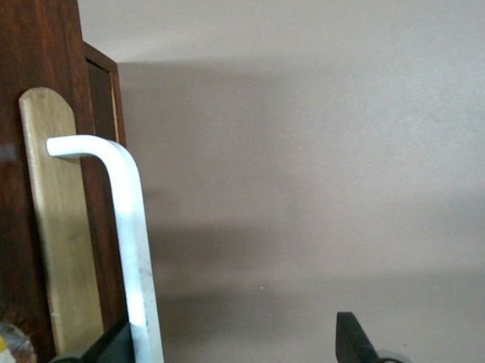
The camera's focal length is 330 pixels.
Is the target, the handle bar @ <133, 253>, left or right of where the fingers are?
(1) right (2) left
(2) left
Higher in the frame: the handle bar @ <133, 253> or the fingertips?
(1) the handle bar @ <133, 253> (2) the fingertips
(1) the handle bar @ <133, 253>
